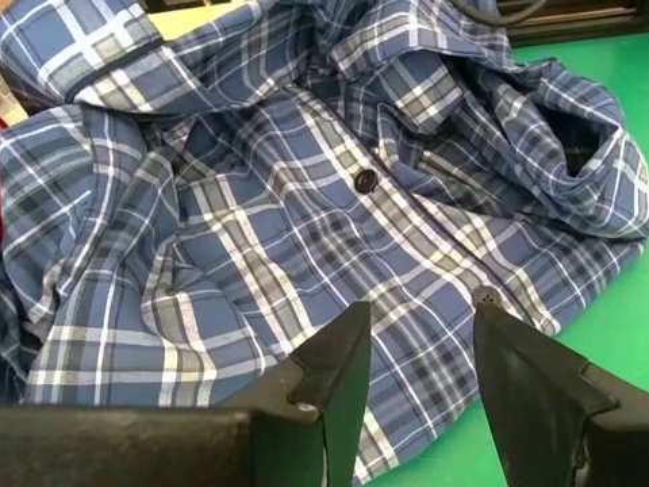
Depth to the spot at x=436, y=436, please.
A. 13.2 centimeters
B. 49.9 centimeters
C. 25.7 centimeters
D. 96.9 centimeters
C
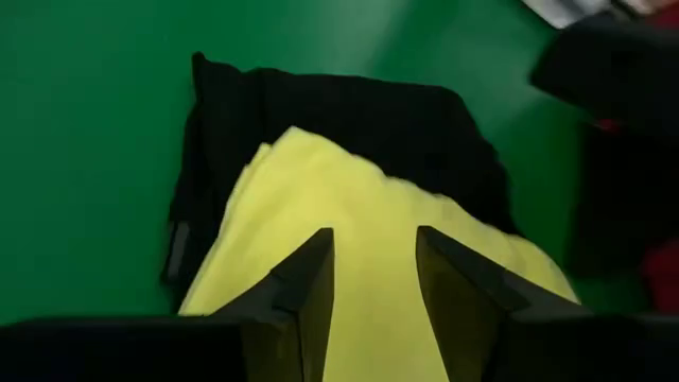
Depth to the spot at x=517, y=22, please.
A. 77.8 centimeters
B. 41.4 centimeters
B
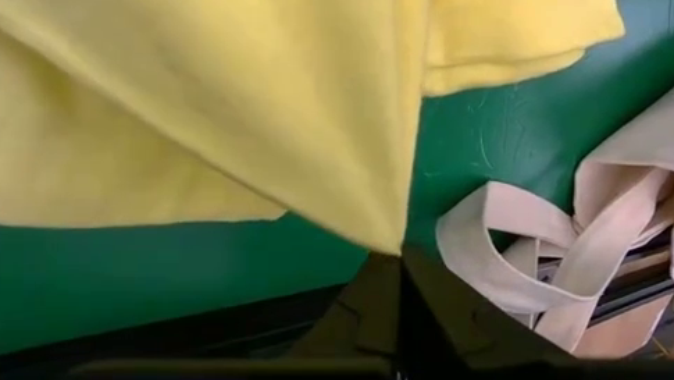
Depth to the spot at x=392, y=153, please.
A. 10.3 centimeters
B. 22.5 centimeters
A
